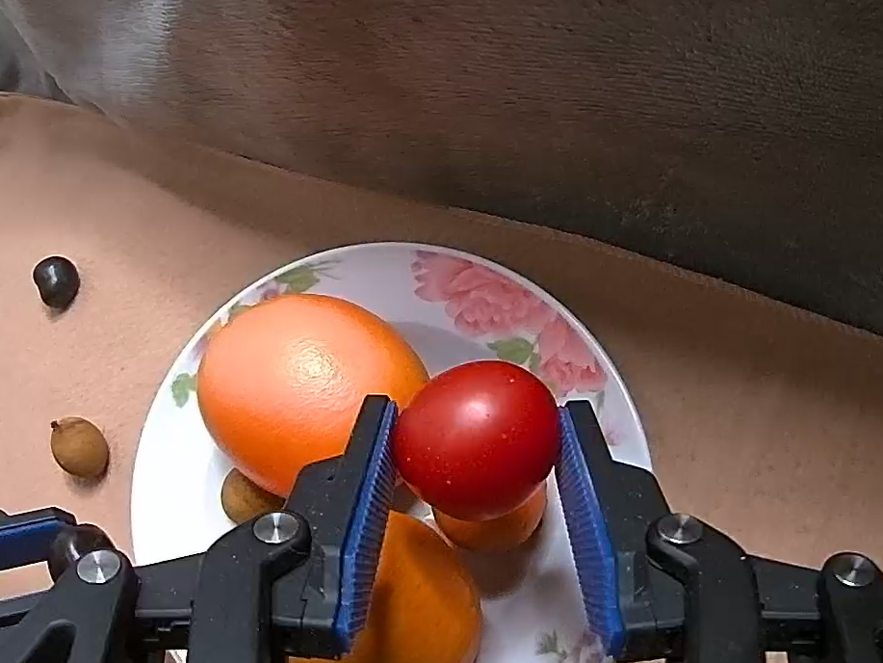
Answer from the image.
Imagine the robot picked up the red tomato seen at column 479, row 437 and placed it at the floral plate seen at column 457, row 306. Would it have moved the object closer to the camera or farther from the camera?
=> farther
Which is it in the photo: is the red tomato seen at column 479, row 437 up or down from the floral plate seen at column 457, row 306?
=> down
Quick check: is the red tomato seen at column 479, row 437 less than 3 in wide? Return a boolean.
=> true
